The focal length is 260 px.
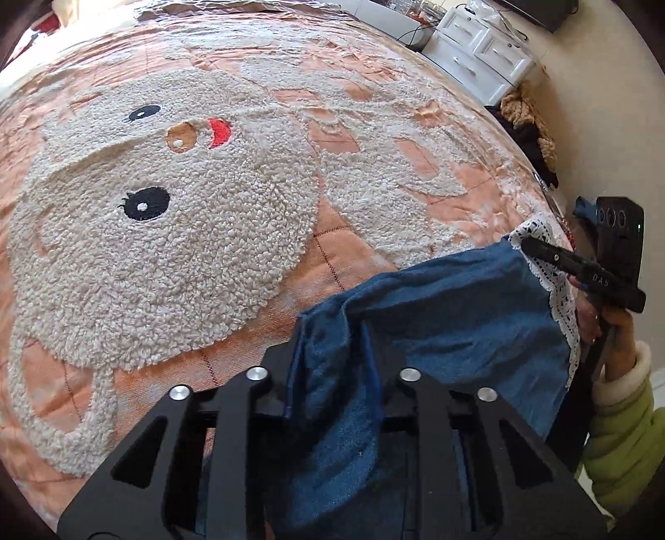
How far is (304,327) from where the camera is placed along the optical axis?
0.363 feet

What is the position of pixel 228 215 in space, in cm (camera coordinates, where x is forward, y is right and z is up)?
(13.4, -5.8, 2.8)

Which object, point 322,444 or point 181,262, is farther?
point 181,262

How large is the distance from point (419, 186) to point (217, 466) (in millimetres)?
230

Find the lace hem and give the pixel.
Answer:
(561, 299)

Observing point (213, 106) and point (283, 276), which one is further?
point (213, 106)

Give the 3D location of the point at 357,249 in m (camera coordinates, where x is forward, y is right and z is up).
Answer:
(0.154, 0.015, 0.010)

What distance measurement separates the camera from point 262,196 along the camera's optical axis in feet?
0.483

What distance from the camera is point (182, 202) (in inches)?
4.99

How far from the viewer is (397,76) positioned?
335mm

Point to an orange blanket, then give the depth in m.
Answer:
[166,249], 0.114 m

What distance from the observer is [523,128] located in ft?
2.541

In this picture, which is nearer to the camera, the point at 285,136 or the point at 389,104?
the point at 285,136

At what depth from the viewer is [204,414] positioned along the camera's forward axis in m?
0.062

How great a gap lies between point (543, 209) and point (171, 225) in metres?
0.518

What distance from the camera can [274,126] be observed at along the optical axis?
7.04 inches

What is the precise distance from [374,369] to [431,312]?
70 mm

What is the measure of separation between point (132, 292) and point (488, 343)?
207 mm

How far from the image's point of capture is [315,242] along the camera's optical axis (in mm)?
146
